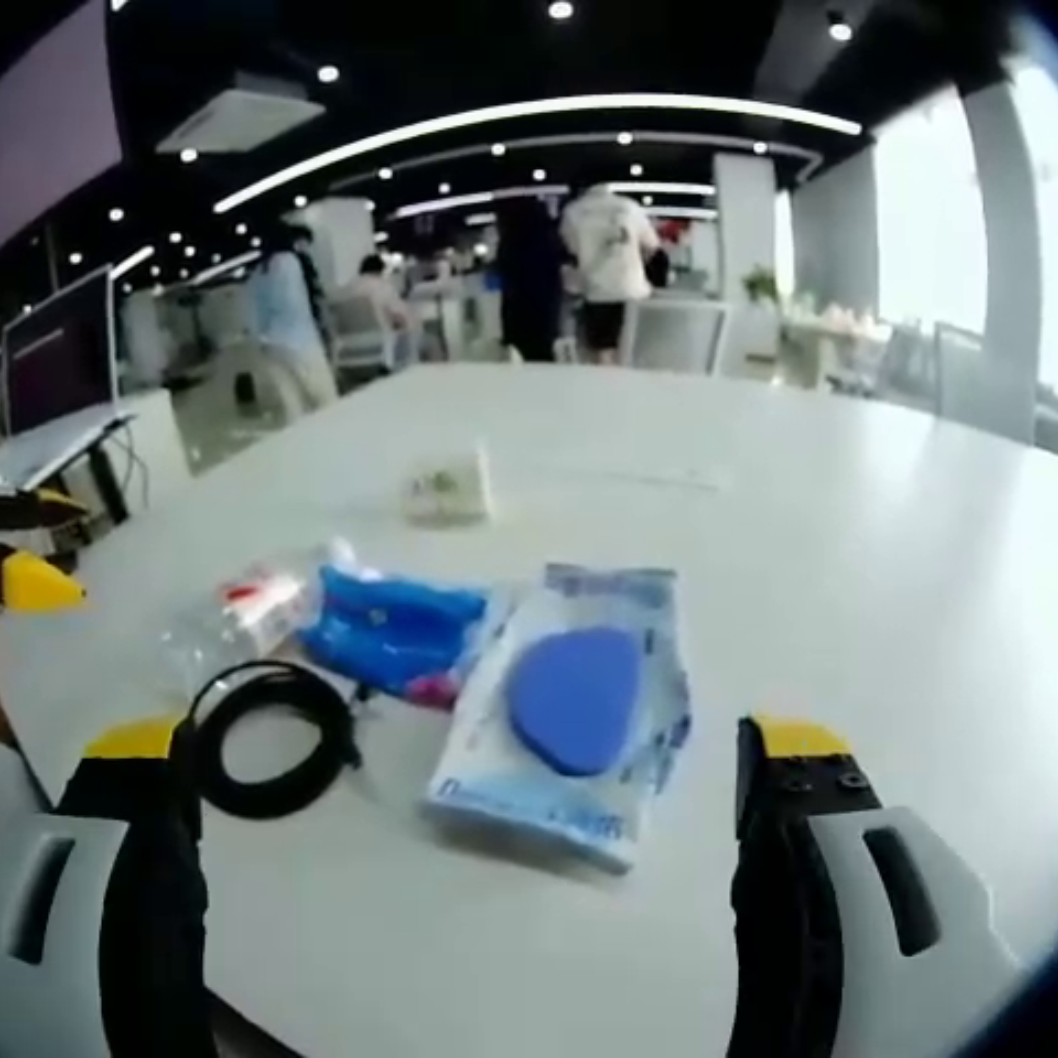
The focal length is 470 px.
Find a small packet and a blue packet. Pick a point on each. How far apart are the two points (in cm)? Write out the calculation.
Small packet: pixel (446, 486), depth ≈ 42.7 cm
Blue packet: pixel (393, 624), depth ≈ 31.0 cm
Gap in the image plane ≈ 10.7 cm
Depth gap = 42.7 − 31.0 = 11.7 cm
Total distance = √(gap in the image plane² + depth gap²) = √(10.7² + 11.7²) = 15.9 cm
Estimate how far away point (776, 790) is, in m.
0.065
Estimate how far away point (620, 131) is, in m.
3.496
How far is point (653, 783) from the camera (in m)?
0.189
